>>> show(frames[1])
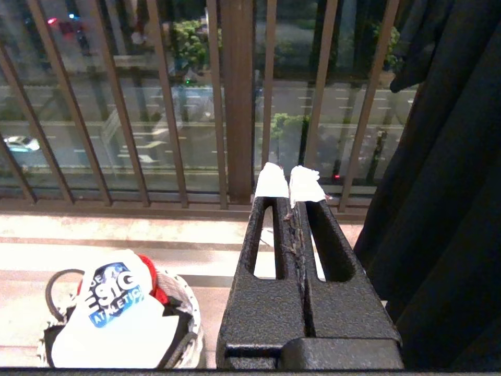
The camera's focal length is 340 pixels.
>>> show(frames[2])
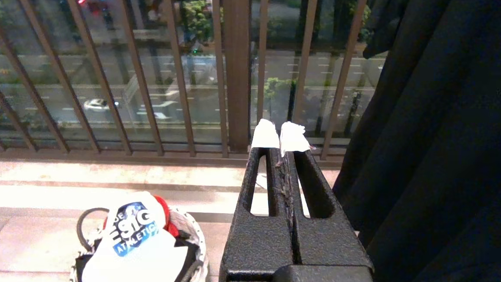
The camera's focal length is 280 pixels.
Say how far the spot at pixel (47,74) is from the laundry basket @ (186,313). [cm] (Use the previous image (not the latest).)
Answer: 71
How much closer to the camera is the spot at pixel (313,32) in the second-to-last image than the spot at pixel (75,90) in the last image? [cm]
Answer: 22
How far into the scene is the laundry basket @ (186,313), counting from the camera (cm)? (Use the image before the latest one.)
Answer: 87
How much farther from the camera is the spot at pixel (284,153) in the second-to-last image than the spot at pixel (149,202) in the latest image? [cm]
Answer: 14
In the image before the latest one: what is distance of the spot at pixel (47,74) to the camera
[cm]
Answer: 87
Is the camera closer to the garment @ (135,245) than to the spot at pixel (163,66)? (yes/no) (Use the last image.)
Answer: yes
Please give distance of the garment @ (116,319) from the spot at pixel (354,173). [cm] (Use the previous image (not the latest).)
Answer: 76
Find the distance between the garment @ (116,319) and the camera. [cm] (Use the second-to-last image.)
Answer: 77
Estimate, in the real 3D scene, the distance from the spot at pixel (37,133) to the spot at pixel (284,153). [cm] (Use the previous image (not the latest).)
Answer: 71
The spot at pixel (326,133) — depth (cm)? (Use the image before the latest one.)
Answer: 96
